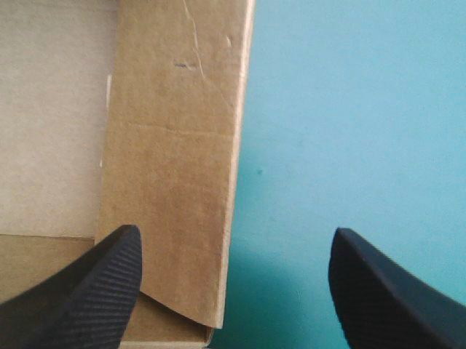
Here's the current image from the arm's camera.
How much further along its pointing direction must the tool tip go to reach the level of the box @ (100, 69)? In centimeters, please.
about 15.5 cm
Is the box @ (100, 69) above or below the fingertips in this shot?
above
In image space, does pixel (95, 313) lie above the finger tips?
no
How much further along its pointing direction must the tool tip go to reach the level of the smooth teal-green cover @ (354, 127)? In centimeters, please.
about 15.6 cm
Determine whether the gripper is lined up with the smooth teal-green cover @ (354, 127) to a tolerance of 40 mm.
no
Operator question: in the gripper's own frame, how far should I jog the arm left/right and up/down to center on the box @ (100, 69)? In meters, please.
left by 0.094 m, up by 0.042 m
